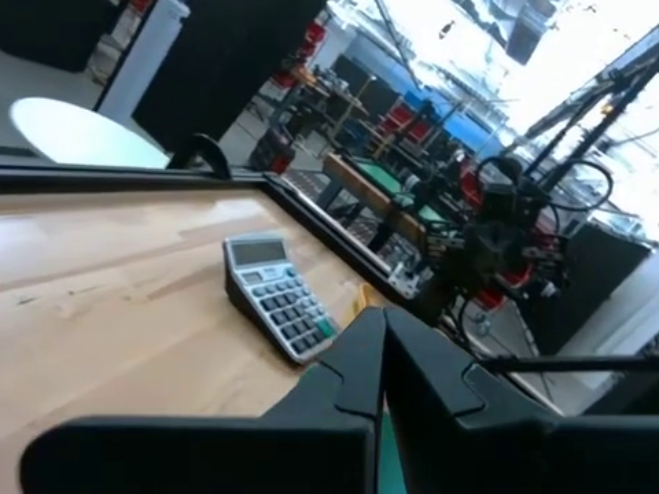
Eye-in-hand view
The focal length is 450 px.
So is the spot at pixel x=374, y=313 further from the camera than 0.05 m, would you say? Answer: Yes
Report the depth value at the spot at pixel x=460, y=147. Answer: 4.34 m
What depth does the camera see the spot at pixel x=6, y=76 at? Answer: 2.64 m
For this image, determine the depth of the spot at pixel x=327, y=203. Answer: 1.94 m
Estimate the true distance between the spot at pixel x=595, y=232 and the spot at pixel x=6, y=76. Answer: 4.97 m
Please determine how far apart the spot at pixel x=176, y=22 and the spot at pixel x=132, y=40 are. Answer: 0.25 m
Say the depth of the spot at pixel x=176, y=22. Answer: 2.37 m
